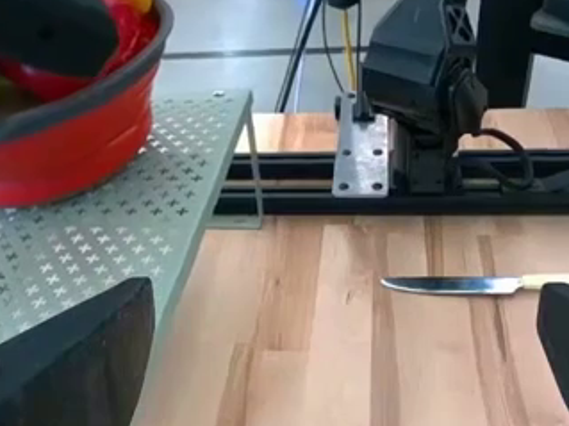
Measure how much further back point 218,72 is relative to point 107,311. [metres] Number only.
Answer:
2.639
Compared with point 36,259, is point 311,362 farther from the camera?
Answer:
Yes
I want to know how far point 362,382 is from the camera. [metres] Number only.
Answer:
0.392
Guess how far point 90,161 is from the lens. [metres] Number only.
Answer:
0.334
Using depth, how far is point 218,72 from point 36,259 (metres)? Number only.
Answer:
2.515
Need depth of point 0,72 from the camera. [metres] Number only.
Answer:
0.291
